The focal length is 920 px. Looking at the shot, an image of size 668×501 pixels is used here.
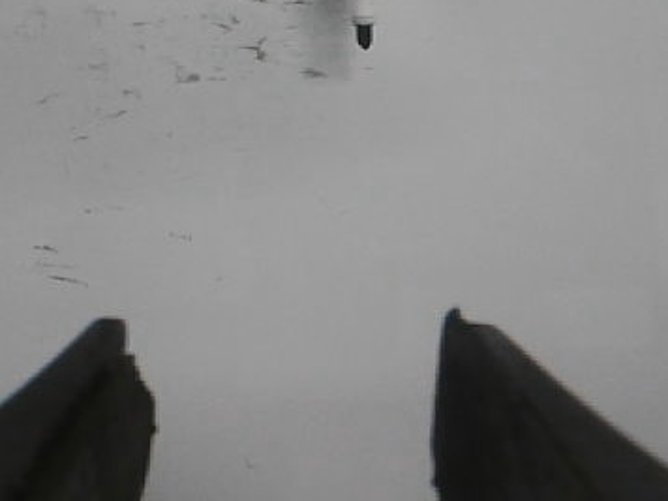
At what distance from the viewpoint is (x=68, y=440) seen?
0.090m

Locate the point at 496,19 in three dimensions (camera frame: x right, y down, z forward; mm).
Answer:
(50, -71, 283)

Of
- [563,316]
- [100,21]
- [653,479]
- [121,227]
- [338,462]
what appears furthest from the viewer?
[338,462]

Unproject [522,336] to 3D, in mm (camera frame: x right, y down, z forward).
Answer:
(67, 31, 337)

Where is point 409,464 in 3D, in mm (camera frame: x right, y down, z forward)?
(29, 81, 360)

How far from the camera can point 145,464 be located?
0.387 feet

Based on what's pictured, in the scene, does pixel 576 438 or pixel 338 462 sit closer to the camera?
pixel 576 438

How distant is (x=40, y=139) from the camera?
0.296m

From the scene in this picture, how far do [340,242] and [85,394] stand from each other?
221 mm

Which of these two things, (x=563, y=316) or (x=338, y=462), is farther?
(x=338, y=462)

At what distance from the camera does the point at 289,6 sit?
0.911ft

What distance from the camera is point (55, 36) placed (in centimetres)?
28.0

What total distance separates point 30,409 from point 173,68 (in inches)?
8.18

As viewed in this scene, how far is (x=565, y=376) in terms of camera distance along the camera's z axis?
34.5 cm

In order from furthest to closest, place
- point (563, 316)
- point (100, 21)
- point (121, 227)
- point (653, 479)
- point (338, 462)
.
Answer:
point (338, 462) → point (563, 316) → point (121, 227) → point (100, 21) → point (653, 479)

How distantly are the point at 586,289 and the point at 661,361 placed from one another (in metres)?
0.042

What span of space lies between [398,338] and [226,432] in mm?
75

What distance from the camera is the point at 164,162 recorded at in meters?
0.301

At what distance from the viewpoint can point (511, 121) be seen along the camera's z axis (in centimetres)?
29.8

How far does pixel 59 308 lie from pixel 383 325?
11.5 centimetres

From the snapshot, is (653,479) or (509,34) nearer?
(653,479)

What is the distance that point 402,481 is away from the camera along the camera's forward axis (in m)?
0.364

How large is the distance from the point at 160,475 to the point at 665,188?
21.2 centimetres
